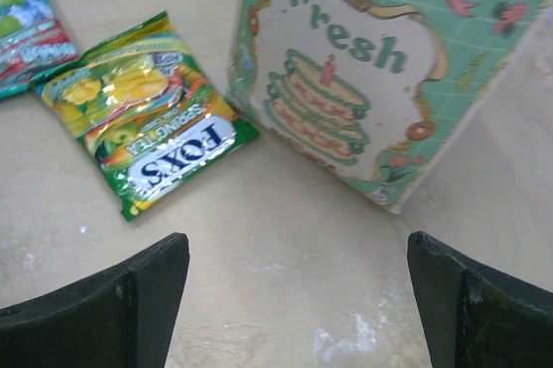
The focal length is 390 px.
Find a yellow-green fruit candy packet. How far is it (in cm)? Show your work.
Pixel: (137, 100)
Edge pixels: (85, 149), (199, 69)
Size in pixels = sqrt((199 - 85)^2 + (149 - 69)^2) = 139 px
Physical size ≈ 12.2 cm
Depth = focal length * physical size / size in pixels = 390 * 12.2 / 139 = 34.2 cm
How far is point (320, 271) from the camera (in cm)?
35.3
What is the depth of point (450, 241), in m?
0.388
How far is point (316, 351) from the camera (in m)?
0.332
